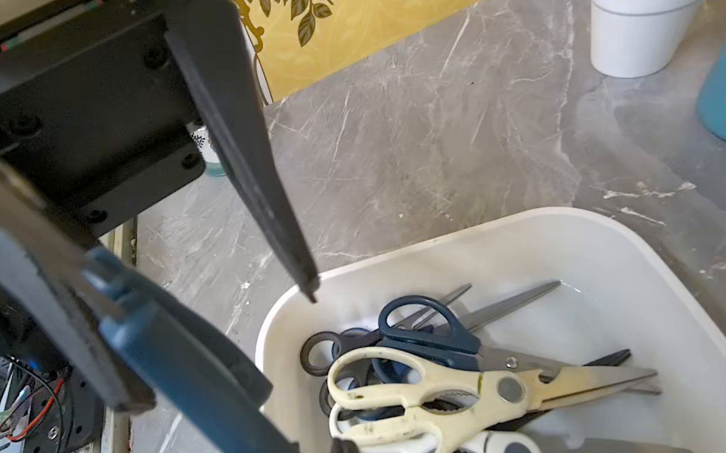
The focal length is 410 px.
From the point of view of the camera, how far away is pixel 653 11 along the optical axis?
1.253ft

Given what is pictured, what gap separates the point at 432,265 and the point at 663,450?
153 millimetres

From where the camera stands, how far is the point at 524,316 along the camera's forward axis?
314 mm

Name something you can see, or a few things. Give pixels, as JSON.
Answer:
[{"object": "blue-handled scissors", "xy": [190, 364]}]

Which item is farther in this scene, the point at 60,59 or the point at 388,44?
the point at 388,44

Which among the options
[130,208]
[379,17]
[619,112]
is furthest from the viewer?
[379,17]

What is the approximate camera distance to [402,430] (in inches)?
9.59

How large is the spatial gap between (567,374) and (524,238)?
3.29 inches

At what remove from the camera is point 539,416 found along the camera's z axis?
260mm

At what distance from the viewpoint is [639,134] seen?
15.81 inches

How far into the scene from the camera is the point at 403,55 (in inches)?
22.50

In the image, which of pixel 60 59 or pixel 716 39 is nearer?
pixel 60 59

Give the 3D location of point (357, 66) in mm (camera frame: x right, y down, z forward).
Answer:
(-11, -211, 584)

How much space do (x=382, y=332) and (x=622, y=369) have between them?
0.477 ft

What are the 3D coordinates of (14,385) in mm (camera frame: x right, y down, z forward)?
(-333, 142, 344)

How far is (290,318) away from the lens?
0.955 feet

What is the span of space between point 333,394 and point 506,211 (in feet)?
0.71

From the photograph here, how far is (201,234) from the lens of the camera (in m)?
0.44
